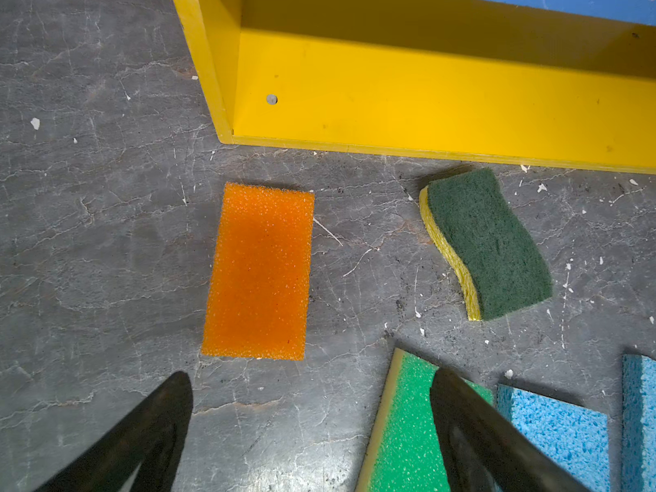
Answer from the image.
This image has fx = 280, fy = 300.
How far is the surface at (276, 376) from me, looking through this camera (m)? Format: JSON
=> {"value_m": 0.198}
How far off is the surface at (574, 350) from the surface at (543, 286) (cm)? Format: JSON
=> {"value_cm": 6.5}
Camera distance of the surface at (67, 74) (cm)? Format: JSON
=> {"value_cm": 21.9}
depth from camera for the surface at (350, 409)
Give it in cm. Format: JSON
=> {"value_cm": 20.3}
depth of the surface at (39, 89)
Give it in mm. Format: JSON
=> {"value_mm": 212}
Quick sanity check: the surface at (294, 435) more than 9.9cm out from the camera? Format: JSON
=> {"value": true}
